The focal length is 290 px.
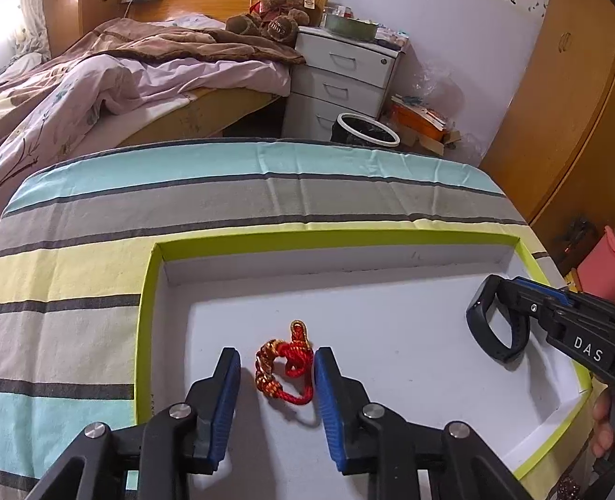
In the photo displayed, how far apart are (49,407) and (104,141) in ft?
1.913

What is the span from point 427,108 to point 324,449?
1563 millimetres

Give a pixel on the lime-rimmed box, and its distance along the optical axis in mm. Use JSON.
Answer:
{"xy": [330, 237], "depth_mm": 156}

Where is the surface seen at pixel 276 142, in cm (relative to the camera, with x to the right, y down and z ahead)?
(-2.8, -10.3, 26.4)

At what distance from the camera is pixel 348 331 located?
14.9 cm

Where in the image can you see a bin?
[368,131]

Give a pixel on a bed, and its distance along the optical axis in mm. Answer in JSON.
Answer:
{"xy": [95, 93], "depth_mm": 394}

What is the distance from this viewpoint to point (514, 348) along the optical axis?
0.151 metres

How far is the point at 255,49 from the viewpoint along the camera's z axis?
2.828ft

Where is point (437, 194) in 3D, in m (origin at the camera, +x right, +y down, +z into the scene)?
(0.134, -0.059, 0.274)

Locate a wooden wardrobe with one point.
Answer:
(565, 116)

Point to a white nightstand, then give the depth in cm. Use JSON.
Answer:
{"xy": [344, 84], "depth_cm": 102.0}

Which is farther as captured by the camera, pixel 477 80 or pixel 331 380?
pixel 477 80

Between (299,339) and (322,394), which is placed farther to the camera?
(299,339)

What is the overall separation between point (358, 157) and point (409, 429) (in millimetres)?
257

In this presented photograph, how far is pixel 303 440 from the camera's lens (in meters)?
0.106

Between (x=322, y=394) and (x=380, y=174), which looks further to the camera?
(x=380, y=174)

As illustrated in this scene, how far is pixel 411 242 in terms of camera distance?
0.176 metres

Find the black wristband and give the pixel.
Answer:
(490, 324)

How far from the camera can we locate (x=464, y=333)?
0.165 meters

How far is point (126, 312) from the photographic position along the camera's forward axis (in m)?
0.129

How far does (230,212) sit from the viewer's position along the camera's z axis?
194 millimetres
